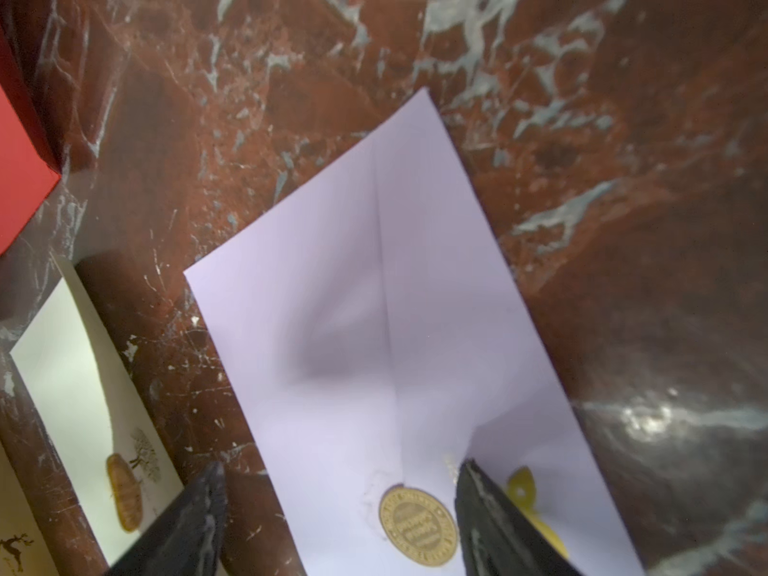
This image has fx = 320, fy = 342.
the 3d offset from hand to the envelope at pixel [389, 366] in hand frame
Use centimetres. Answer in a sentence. Go 1.5 cm right, 2.1 cm up and 2.1 cm forward.
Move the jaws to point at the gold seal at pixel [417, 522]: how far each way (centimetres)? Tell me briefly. 2.6 cm right and 2.5 cm down.
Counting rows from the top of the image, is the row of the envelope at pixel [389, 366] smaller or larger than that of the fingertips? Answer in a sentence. The row number is smaller for the envelope at pixel [389, 366].
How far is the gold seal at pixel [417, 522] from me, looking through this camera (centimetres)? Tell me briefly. Roughly 10.8 cm.
